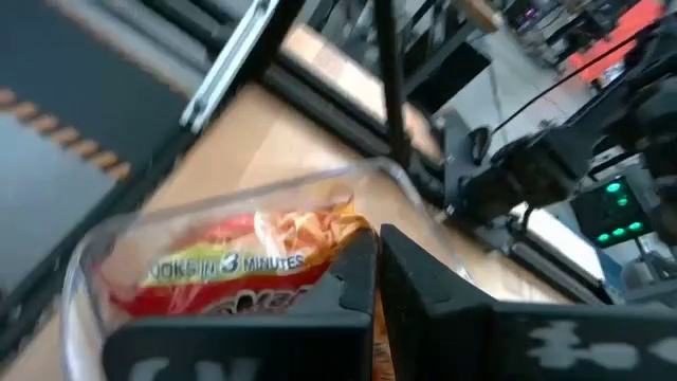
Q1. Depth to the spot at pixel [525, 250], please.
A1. 51.7 cm.

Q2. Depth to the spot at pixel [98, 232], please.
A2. 23.4 cm.

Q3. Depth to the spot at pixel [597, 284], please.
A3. 59.3 cm.

